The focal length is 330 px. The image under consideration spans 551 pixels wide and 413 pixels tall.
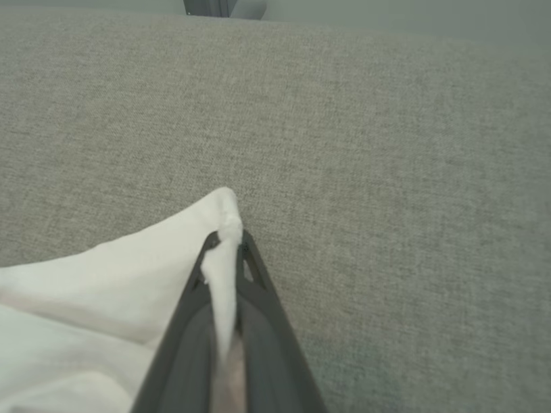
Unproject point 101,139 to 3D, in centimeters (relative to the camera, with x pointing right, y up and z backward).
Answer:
(-7.6, 3.0, -13.6)

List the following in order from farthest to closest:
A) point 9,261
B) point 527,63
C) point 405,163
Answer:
point 527,63 > point 405,163 > point 9,261

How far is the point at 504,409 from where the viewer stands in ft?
0.335

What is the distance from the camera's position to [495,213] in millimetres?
131

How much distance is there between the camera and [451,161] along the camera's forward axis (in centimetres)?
14.1

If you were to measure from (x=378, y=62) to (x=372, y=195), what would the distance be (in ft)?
0.252

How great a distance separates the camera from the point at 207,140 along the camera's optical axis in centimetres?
13.9

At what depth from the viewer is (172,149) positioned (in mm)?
136

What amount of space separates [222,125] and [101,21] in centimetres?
11.5

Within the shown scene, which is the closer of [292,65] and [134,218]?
[134,218]

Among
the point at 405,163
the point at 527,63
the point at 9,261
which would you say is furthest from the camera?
the point at 527,63

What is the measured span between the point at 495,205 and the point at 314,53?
0.105 meters

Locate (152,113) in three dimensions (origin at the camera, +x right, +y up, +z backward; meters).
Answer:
(-0.056, 0.043, -0.145)

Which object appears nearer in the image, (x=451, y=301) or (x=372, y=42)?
(x=451, y=301)

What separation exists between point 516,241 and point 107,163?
0.154m

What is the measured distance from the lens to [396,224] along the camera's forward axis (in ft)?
0.415

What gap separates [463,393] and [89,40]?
227 millimetres

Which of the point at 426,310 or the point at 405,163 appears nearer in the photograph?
the point at 426,310

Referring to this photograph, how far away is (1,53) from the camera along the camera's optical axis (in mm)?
165

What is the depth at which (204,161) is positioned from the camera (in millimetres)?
134

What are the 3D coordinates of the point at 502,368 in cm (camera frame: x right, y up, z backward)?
(6.6, -4.8, -10.7)

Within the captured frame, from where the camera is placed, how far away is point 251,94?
155 mm

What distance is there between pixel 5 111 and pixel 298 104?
0.143 meters
